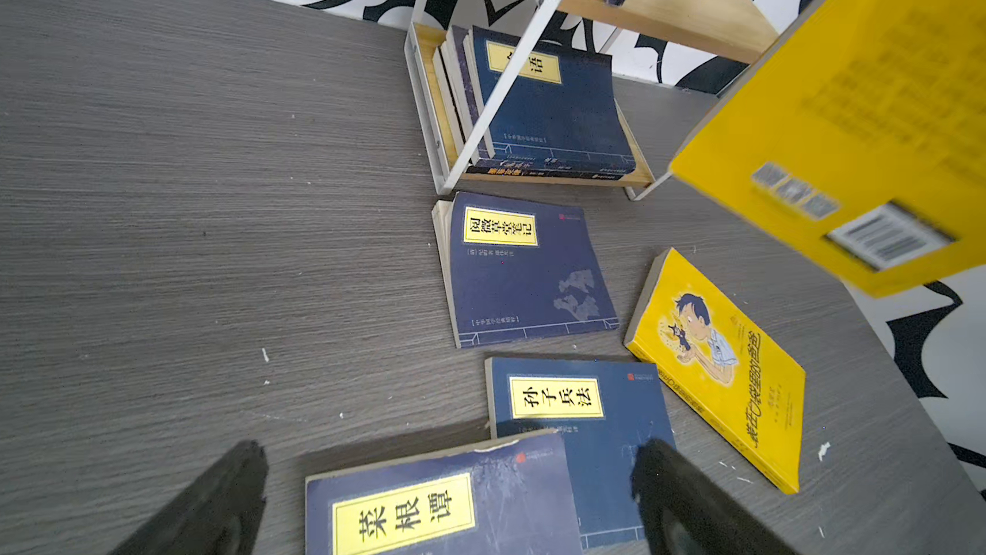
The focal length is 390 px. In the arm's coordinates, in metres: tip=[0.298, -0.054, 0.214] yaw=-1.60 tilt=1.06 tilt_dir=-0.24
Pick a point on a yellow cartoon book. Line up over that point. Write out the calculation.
Yellow cartoon book: pixel (715, 356)
Spot straight below the gripper: (345, 489)
Gap right in the image ≈ 0.378 m
Gap up in the image ≈ 0.113 m
Image right, in the arm's axes = (cos(yaw), sin(yaw)) = (cos(-1.60), sin(-1.60)) = (-0.029, -1.000)
Image up, in the arm's axes = (-sin(yaw), cos(yaw)) = (1.000, -0.029)
Move = gap right * image right + gap up * image up = 0.378 * (-0.029, -1.000) + 0.113 * (1.000, -0.029) = (0.102, -0.381) m
Goal = tip + move = (0.298, -0.054) + (0.102, -0.381) = (0.400, -0.435) m
Distance to move = sqrt(0.102^2 + (-0.381)^2) = 0.394 m
Lined up already (within 0.02 m)? 0.394 >= 0.02, so no
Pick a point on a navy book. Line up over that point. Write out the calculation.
Navy book: pixel (592, 399)
Spot straight below the gripper: (345, 489)
Gap right in the image ≈ 0.210 m
Gap up in the image ≈ 0.064 m
Image right, in the arm's axes = (cos(yaw), sin(yaw)) = (cos(-1.60), sin(-1.60)) = (-0.029, -1.000)
Image up, in the arm's axes = (-sin(yaw), cos(yaw)) = (1.000, -0.029)
Move = gap right * image right + gap up * image up = 0.210 * (-0.029, -1.000) + 0.064 * (1.000, -0.029) = (0.058, -0.212) m
Goal = tip + move = (0.298, -0.054) + (0.058, -0.212) = (0.356, -0.266) m
Distance to move = sqrt(0.058^2 + (-0.212)^2) = 0.220 m
Lined up already (within 0.02 m)? 0.220 >= 0.02, so no
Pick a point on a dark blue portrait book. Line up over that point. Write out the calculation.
Dark blue portrait book: pixel (520, 265)
Spot straight below the gripper: (345, 489)
Gap right in the image ≈ 0.147 m
Gap up in the image ≈ 0.176 m
Image right, in the arm's axes = (cos(yaw), sin(yaw)) = (cos(-1.60), sin(-1.60)) = (-0.029, -1.000)
Image up, in the arm's axes = (-sin(yaw), cos(yaw)) = (1.000, -0.029)
Move = gap right * image right + gap up * image up = 0.147 * (-0.029, -1.000) + 0.176 * (1.000, -0.029) = (0.172, -0.152) m
Goal = tip + move = (0.298, -0.054) + (0.172, -0.152) = (0.470, -0.206) m
Distance to move = sqrt(0.172^2 + (-0.152)^2) = 0.230 m
Lined up already (within 0.02 m)? 0.230 >= 0.02, so no
